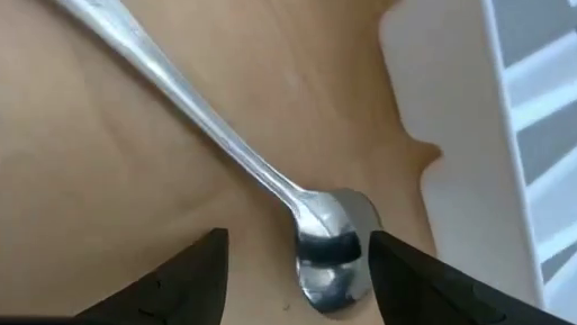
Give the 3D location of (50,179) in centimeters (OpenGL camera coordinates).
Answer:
(-5.6, -0.4, -8.1)

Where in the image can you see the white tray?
(534, 122)

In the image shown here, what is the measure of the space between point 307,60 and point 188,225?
0.063 meters

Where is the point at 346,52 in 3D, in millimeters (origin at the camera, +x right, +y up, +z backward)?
(20, 37, -127)

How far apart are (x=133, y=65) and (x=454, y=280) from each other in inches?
3.49

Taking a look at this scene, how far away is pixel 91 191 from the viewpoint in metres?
0.086

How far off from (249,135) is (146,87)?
31mm

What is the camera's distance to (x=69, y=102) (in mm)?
83

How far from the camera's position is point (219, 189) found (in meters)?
0.104

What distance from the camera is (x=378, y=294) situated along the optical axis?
0.099m

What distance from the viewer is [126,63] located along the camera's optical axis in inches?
3.52

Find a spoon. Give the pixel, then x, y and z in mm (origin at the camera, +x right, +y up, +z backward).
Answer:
(326, 251), at (12, -29, -117)

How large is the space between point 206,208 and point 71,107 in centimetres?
4.3

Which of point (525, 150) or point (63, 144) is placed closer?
point (63, 144)

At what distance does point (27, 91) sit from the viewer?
0.257 feet

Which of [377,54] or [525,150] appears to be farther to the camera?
[525,150]

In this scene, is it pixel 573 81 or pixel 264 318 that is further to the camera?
pixel 573 81

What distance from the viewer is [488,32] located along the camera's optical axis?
98 millimetres

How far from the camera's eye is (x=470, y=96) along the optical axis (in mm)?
108
